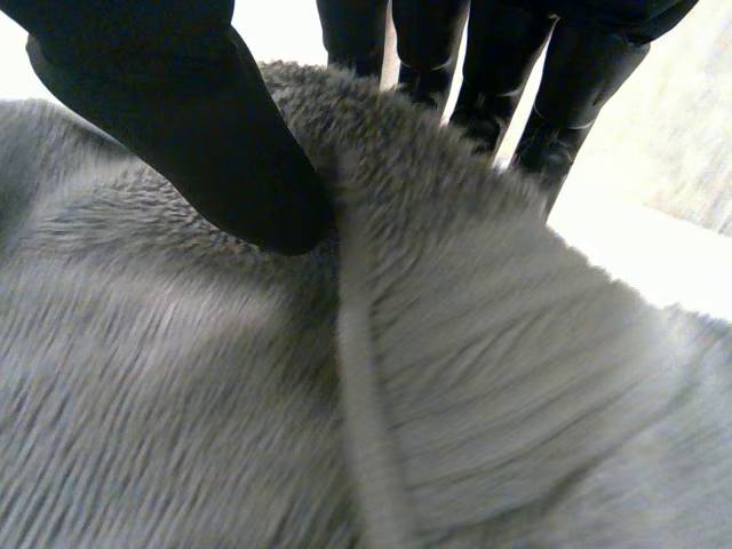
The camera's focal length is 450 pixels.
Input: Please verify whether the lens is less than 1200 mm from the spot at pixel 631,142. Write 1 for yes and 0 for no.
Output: 1
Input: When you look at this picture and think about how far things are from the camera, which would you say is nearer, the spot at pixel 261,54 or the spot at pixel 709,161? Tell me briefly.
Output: The spot at pixel 709,161 is closer.
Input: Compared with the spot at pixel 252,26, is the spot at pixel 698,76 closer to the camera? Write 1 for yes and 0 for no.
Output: 1
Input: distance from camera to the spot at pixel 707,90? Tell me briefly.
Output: Depth: 467 mm.
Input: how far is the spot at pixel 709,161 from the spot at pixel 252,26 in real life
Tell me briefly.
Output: The distance is about 594 mm.
